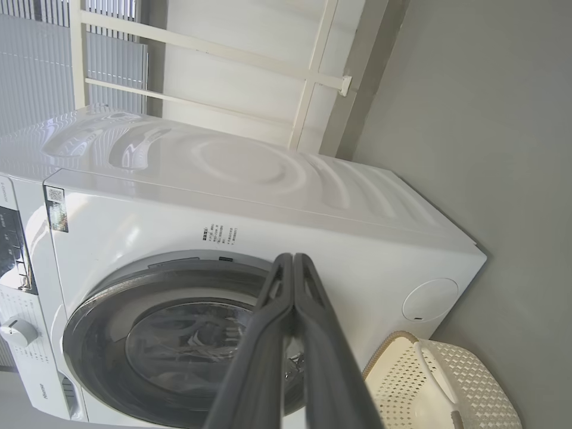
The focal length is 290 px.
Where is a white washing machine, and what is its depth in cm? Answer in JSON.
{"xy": [137, 212], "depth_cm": 37.4}
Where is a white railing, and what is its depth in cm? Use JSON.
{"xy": [82, 16], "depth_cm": 79.6}
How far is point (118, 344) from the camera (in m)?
0.463
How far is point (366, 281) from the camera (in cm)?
47.0
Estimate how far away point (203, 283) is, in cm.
38.6
